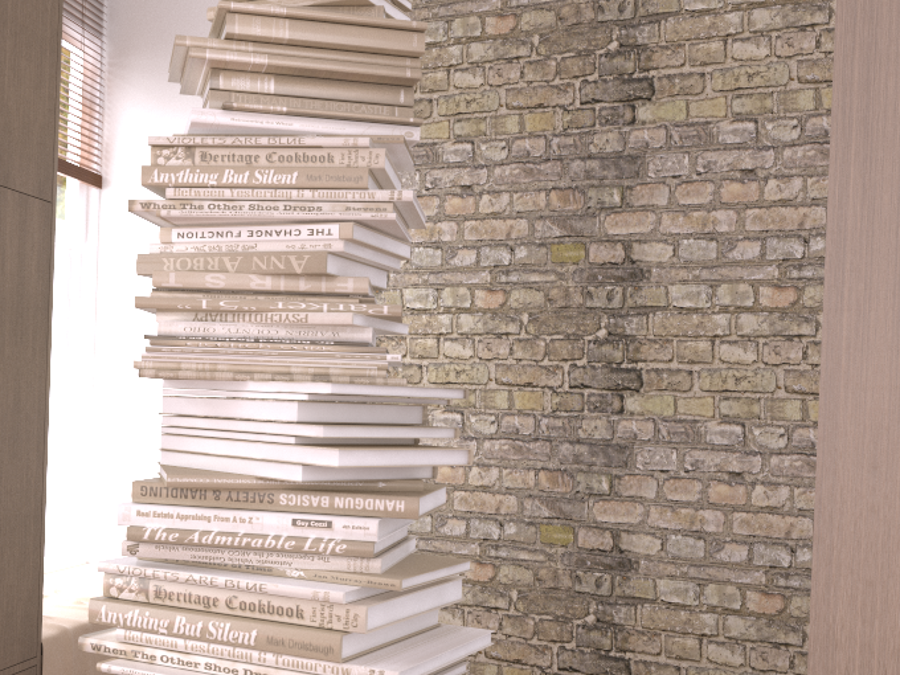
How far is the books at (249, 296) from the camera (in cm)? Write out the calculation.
Endpoints: (151, 294), (375, 302)
Physical size ≈ 41.7 cm
Size in pixels = √((375 - 151)² + (302 - 294)²) = 224 px
Focal length ≈ 1170 px
Distance = focal length · physical size / size in pixels = 1170 · 41.7 / 224 = 217.8 cm
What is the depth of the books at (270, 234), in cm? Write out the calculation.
Endpoints: (160, 229), (411, 248)
Physical size ≈ 46.8 cm
Size in pixels = √((411 - 160)² + (248 - 229)²) = 252 px
Distance = focal length · physical size / size in pixels = 1170 · 46.8 / 252 = 217.3 cm
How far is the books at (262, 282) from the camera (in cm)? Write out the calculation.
Endpoints: (151, 278), (371, 287)
Physical size ≈ 41.0 cm
Size in pixels = √((371 - 151)² + (287 - 278)²) = 220 px
Distance = focal length · physical size / size in pixels = 1170 · 41.0 / 220 = 218.0 cm
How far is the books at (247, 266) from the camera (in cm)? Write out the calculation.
Endpoints: (137, 264), (388, 272)
Physical size ≈ 47.1 cm
Size in pixels = √((388 - 137)² + (272 - 264)²) = 251 px
Distance = focal length · physical size / size in pixels = 1170 · 47.1 / 251 = 219.5 cm
